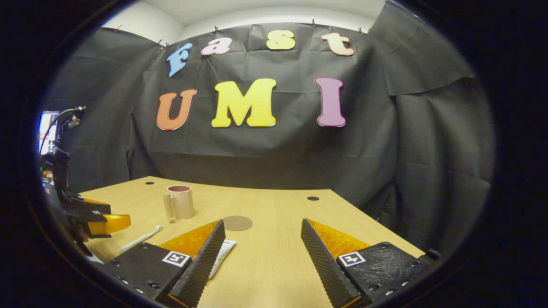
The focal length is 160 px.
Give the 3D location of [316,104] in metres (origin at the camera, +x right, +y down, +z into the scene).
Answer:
(0.218, -0.281, 0.716)

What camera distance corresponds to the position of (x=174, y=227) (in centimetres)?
30.5

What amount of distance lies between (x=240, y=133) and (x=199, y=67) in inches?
26.16

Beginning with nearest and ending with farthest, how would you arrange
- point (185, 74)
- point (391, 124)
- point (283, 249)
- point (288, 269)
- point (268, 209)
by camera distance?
point (288, 269) → point (283, 249) → point (268, 209) → point (391, 124) → point (185, 74)

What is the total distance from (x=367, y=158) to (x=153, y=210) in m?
0.974

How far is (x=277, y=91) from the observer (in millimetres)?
760

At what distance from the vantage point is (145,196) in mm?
451

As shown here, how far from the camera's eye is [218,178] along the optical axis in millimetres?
762

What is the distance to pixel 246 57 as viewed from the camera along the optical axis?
2.603ft

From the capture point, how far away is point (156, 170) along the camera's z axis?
0.774 m

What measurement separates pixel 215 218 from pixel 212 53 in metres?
1.158

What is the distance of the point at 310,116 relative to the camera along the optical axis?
719 millimetres

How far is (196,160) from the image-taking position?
0.757 metres

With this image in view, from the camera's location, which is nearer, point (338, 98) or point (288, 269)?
point (288, 269)

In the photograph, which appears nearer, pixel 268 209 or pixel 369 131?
pixel 268 209

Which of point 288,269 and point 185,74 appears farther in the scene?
point 185,74

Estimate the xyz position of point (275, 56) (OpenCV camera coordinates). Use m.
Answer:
(0.020, -0.697, 0.785)

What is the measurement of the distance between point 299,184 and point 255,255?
0.540m

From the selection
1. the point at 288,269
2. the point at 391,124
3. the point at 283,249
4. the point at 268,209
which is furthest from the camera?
the point at 391,124

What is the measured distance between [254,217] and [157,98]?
1.109m

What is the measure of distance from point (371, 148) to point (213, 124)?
0.858 m

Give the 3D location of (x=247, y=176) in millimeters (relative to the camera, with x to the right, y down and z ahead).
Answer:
(-135, 133, 764)

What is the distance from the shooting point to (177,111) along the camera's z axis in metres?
0.794
